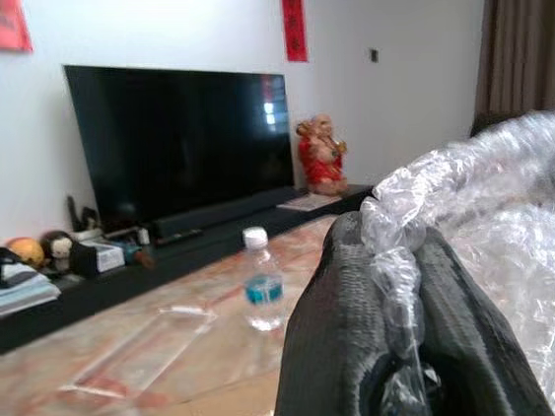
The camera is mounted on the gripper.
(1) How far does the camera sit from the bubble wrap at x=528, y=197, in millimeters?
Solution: It's roughly 116 millimeters from the lens.
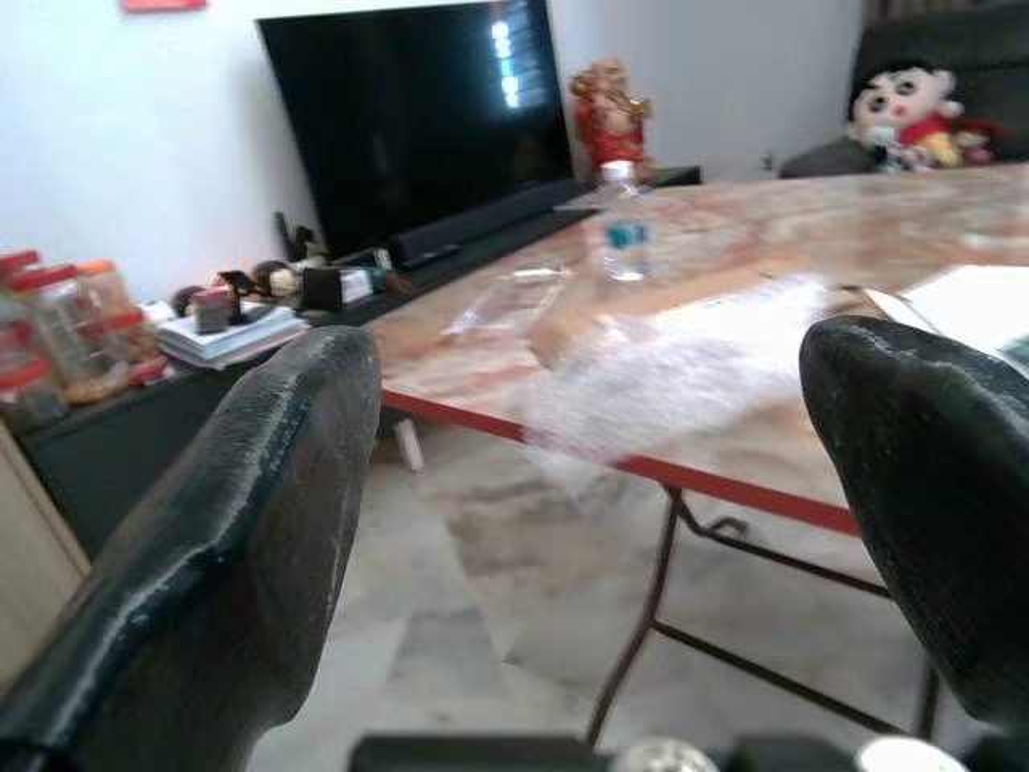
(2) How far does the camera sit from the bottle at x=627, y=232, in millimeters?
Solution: It's roughly 742 millimeters from the lens.
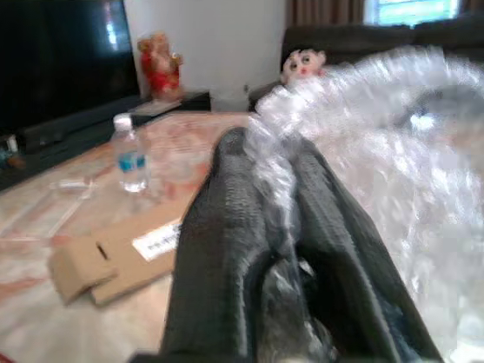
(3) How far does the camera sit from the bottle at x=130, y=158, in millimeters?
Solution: It's roughly 612 millimeters from the lens.
